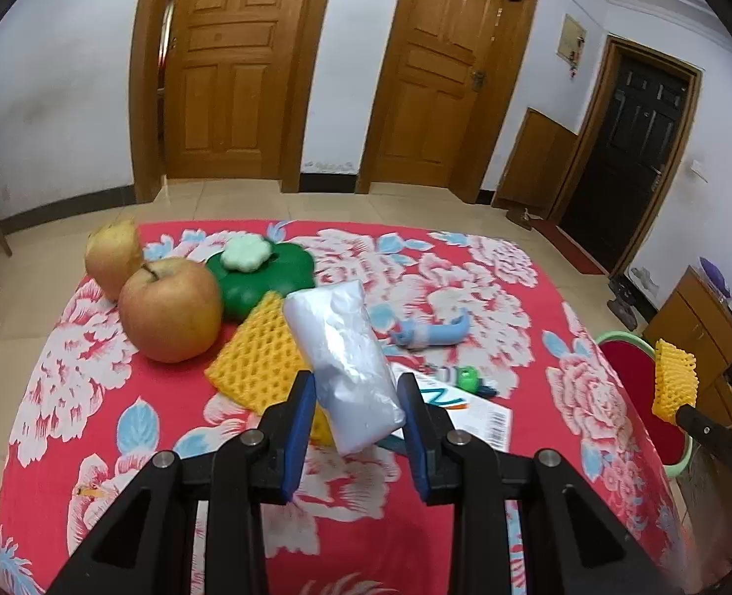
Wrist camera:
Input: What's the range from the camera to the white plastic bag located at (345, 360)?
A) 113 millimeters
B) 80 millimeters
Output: A) 113 millimeters
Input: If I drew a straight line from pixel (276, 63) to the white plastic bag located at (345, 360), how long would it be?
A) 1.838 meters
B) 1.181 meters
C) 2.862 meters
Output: A) 1.838 meters
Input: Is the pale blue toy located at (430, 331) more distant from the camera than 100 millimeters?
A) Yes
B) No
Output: A) Yes
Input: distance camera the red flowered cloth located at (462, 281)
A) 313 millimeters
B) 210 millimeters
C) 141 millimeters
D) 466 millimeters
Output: A) 313 millimeters
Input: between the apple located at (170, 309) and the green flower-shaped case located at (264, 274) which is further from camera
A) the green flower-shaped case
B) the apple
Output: A) the green flower-shaped case
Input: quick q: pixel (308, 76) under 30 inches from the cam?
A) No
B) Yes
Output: A) No
